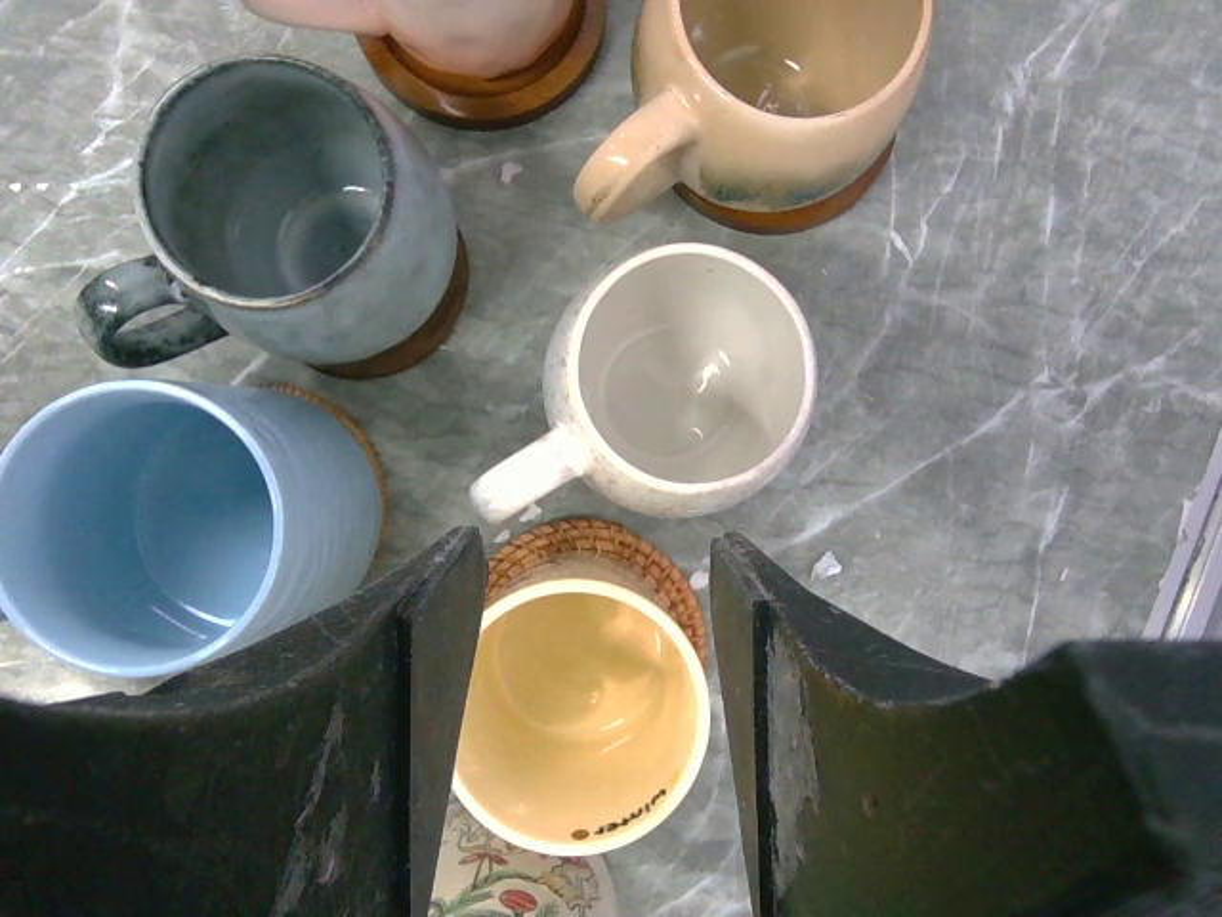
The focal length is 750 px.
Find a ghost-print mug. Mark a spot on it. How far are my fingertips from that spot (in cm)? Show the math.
Where the fingertips would meet: at (609, 538), depth ≈ 14.9 cm
Ghost-print mug: at (294, 209), depth ≈ 30.2 cm
Forward = object depth - fingertip depth = 30.2 - 14.9 = 15.3 cm
Right of the fingertips ≈ -13.1 cm
Down from the fingertips ≈ -11.6 cm
Straight-line distance = √(forward² + right² + down²) = √(15.3² + (-13.1)² + (-11.6)²) = 23.2 cm
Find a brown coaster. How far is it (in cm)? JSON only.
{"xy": [520, 96], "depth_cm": 31.3}
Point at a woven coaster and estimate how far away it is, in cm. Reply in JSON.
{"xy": [329, 405], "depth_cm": 31.4}
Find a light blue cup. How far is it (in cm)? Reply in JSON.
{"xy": [184, 520], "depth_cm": 30.4}
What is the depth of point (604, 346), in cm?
27.8
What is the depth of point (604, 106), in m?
0.327
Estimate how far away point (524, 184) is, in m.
0.325
